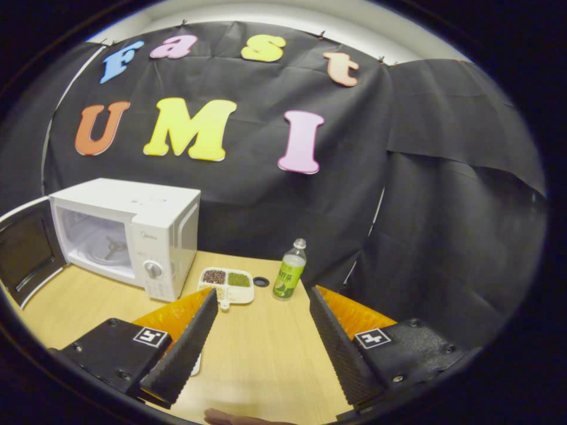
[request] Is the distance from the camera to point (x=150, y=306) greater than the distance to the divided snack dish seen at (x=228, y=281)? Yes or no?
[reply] no
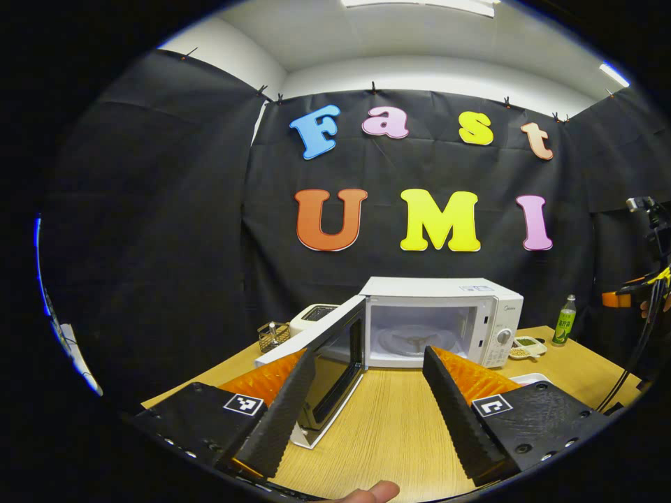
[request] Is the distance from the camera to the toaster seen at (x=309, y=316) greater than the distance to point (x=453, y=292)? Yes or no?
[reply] yes
